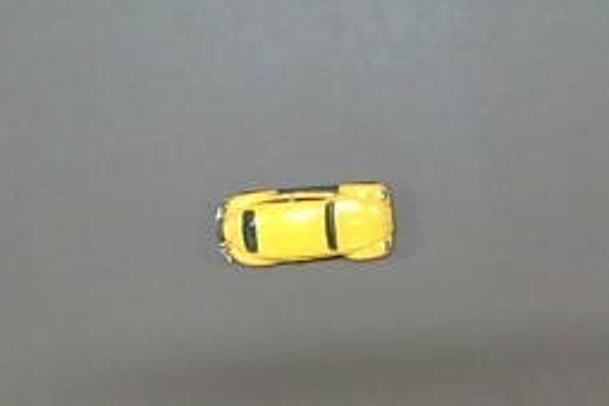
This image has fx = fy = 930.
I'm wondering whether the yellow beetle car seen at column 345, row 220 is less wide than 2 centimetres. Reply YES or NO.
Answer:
NO
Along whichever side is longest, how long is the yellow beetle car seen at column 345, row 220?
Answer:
11 centimetres
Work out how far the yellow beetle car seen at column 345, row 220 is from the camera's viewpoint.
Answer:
57 centimetres
